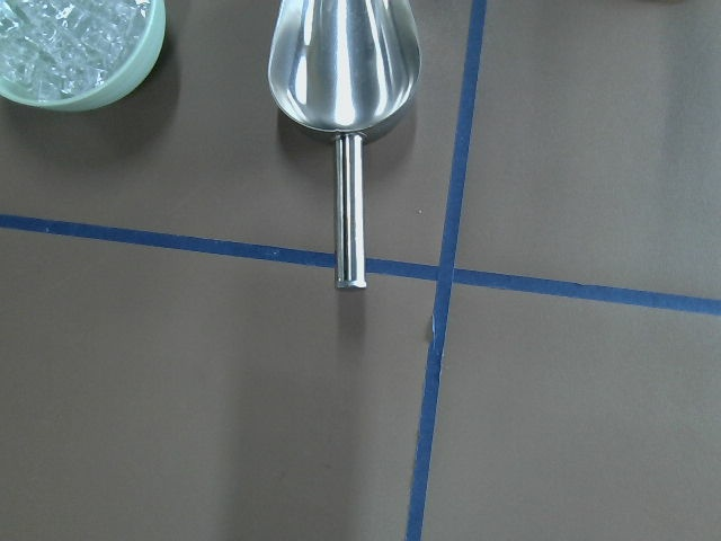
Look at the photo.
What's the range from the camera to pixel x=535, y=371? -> About 34.4 cm.
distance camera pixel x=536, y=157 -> About 35.3 cm.
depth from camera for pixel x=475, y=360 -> About 34.7 cm.
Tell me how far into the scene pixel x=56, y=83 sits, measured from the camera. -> About 34.2 cm.
